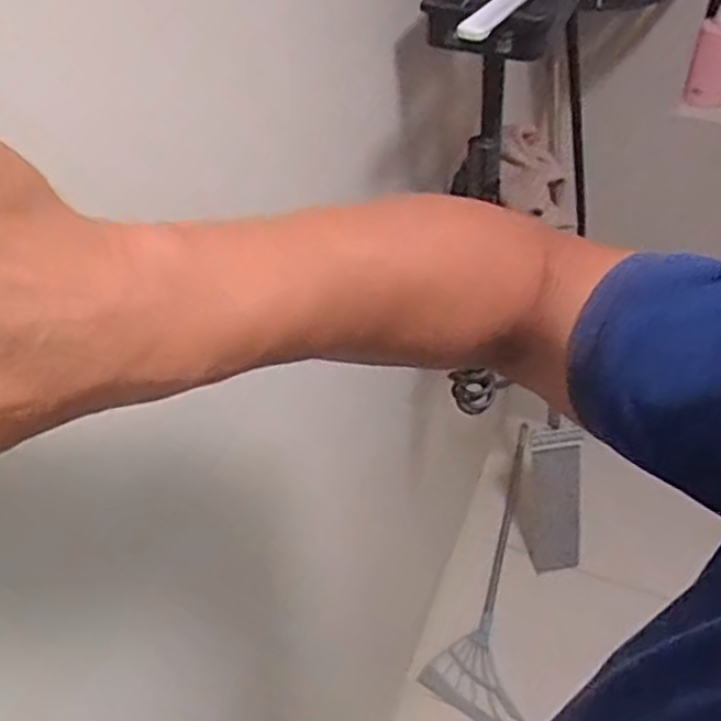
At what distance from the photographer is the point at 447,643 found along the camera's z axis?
5.329 ft

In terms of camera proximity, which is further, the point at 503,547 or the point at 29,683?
the point at 503,547

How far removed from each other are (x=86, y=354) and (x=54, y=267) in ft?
0.090

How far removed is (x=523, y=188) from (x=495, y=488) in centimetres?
94.2

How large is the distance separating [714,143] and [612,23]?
0.874ft

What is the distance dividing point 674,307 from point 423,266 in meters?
0.111

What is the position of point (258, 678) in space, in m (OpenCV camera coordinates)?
(-0.200, 0.627, 1.471)

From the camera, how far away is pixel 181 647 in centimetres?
142.9

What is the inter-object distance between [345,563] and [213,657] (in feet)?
1.066

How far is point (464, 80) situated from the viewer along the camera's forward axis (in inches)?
34.84

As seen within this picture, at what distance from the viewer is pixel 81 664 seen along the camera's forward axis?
1311mm

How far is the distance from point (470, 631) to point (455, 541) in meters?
0.196

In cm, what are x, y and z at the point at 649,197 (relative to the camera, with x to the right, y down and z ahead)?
(51.8, -29.3, 132.6)

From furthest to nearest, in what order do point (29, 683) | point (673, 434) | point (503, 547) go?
point (503, 547), point (29, 683), point (673, 434)

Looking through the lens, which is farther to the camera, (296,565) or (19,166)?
(296,565)

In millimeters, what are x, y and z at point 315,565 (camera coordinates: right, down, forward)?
(-94, 434, 1576)

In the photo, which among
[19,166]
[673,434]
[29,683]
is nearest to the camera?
[19,166]

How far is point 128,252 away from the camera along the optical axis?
25.2cm

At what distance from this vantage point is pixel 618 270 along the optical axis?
1.135ft

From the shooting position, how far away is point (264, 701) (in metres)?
1.457

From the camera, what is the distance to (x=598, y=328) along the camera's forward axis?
0.333m

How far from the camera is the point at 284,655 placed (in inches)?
59.51

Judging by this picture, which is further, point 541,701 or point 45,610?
point 541,701
